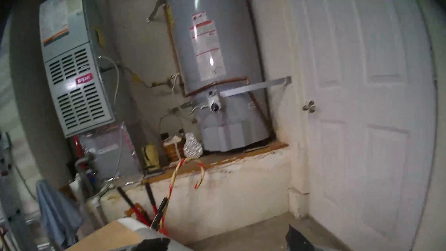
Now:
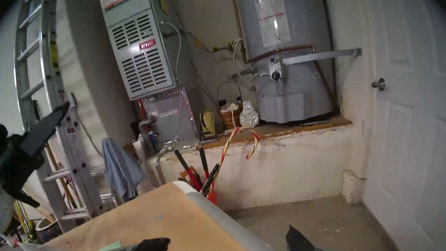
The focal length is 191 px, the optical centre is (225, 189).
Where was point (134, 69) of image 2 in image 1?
[70, 104]
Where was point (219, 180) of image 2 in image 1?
[168, 214]
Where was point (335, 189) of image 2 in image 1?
[283, 207]
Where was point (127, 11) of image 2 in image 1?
[65, 45]
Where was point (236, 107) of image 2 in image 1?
[179, 139]
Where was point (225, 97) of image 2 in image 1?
[167, 130]
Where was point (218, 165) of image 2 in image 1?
[166, 199]
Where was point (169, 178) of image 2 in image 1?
[112, 218]
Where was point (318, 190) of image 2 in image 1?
[267, 210]
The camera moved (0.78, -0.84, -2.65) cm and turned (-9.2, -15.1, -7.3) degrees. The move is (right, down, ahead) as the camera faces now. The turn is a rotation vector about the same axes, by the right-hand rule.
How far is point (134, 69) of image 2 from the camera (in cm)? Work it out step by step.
Match in image 1: (70, 104)
Lens distortion: too large to triangulate
Depth by eye ≈ 116.0 cm
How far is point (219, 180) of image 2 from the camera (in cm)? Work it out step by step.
Match in image 1: (168, 214)
Lens distortion: small
Corrected for the turn = (168, 214) rotated by (9.2, 15.1, 7.3) degrees = (219, 179)
Shift in y = 179 - 180 = -1 px, too small to triangulate
Depth by eye ≈ 151.7 cm
